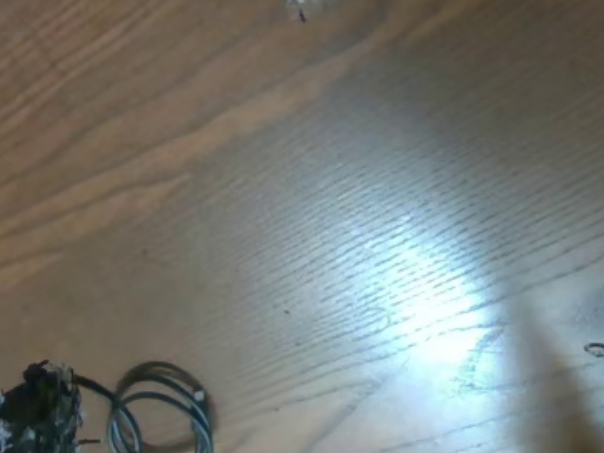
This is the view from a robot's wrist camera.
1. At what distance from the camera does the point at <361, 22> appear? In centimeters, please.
27.1 cm
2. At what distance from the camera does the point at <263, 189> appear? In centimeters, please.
31.6 cm
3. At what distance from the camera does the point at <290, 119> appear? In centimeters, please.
29.6 cm
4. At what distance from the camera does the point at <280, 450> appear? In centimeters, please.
40.1 cm
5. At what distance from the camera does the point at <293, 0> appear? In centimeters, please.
27.1 cm
